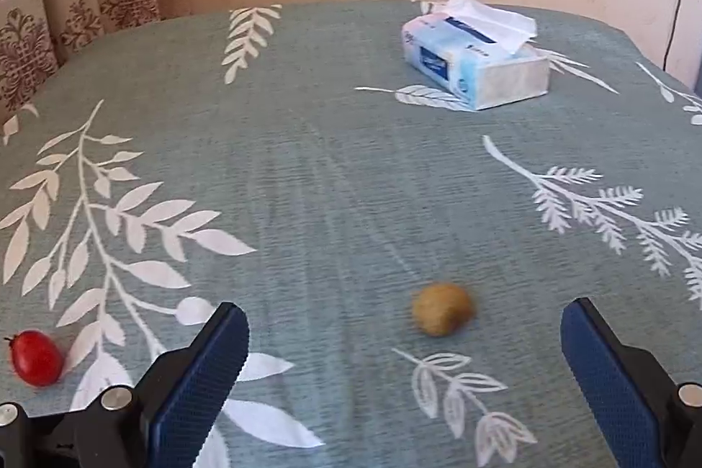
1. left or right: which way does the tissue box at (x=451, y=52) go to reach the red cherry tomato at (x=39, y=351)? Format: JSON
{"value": "left"}
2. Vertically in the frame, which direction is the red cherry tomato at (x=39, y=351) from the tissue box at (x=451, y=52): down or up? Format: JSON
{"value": "down"}
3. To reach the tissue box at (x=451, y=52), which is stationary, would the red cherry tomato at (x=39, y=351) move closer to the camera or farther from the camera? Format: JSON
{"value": "farther"}
